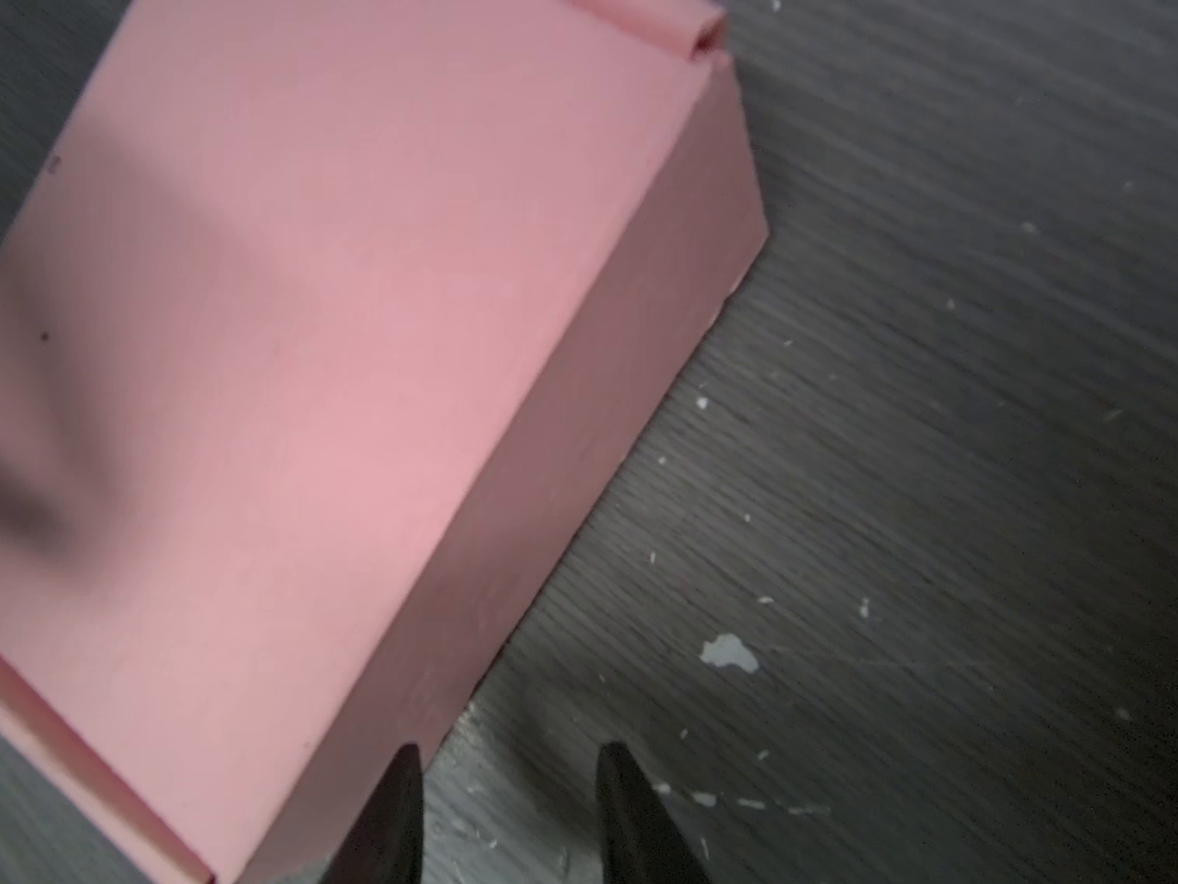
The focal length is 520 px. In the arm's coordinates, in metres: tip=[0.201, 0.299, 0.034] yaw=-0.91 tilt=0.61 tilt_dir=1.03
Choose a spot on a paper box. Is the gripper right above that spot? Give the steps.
Paper box: at (384, 241)
Spot straight below the gripper: (532, 723)
Offset right in the picture ≈ -0.016 m
Offset up in the picture ≈ 0.086 m
Picture right, in the arm's axes = (cos(yaw), sin(yaw)) = (cos(-0.91), sin(-0.91)) = (0.614, -0.790)
Picture up, in the arm's axes = (-sin(yaw), cos(yaw)) = (0.790, 0.614)
Move = offset right · picture right + offset up · picture up = -0.016 · (0.614, -0.790) + 0.086 · (0.790, 0.614) = (0.058, 0.065) m
New position = tip + move = (0.201, 0.299) + (0.058, 0.065) = (0.259, 0.364) m
Length of the move = √(0.058² + 0.065²) = 0.087 m
Lined up (within 0.02 m)? 0.087 ≥ 0.02, so no
